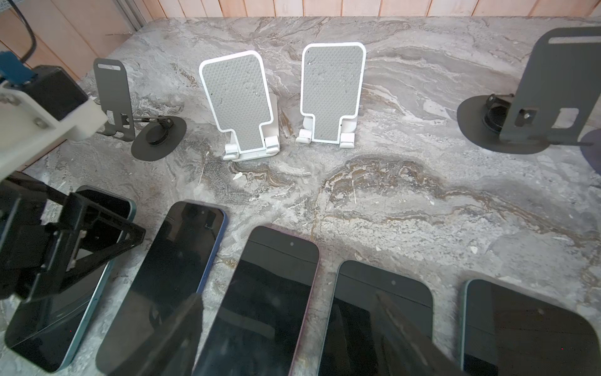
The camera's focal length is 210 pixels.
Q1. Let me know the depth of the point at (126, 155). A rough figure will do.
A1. 31 cm.

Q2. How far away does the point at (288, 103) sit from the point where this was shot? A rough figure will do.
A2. 31 cm.

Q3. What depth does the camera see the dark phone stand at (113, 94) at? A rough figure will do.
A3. 25 cm.

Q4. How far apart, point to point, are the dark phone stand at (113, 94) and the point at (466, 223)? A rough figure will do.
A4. 39 cm.

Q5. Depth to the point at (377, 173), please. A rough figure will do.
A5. 23 cm.

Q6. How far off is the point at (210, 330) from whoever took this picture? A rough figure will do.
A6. 17 cm.

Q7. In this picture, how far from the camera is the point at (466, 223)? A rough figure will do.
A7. 19 cm.

